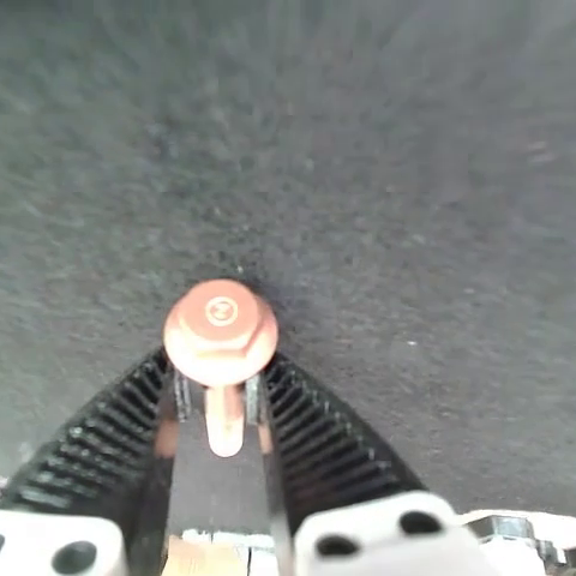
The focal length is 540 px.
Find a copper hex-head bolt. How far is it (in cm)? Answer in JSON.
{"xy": [221, 329], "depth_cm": 10.3}
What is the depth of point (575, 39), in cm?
6.4
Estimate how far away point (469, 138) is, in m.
0.077
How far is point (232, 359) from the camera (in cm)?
10.5
